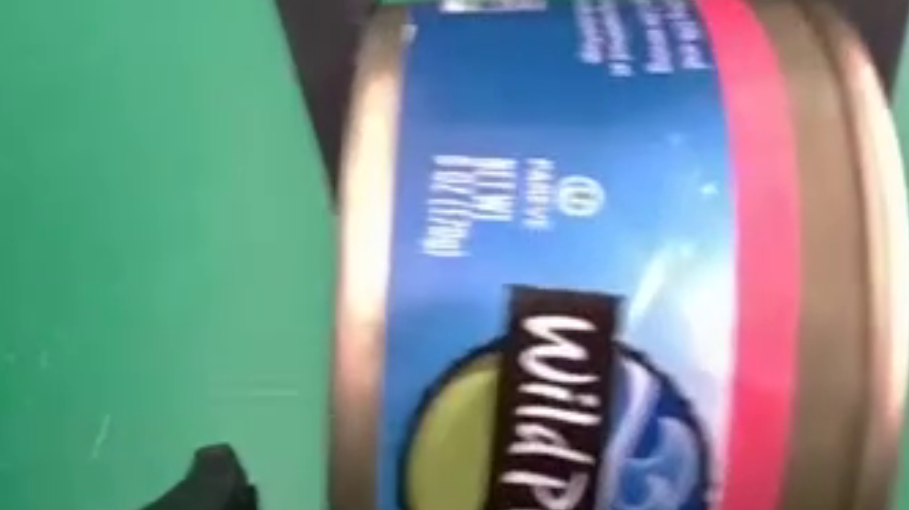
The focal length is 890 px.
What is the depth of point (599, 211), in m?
0.07
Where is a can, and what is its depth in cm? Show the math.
Location: (623, 279)
Edges: (337, 345), (907, 366)
Size in the image = sqrt((907 - 337)^2 + (366 - 345)^2) = 570 px
True size ≈ 4.6 cm
Depth = focal length * true size / size in the image = 890 * 4.6 / 570 = 7.2 cm
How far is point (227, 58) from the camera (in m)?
0.39
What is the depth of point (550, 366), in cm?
7.3
